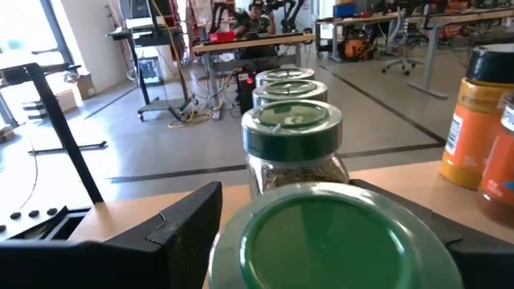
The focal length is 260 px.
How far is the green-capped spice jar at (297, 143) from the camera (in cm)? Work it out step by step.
Actual size ≈ 4.1 cm
Opposite edges: (246, 152), (341, 137)
Size in the image = √((341 − 246)² + (152 − 137)²) = 96 px
Distance from the camera = focal length × actual size / size in the image = 260 × 4.1 / 96 = 11.1 cm
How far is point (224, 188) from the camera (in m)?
0.25
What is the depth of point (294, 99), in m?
0.14
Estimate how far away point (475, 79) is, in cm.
19.3
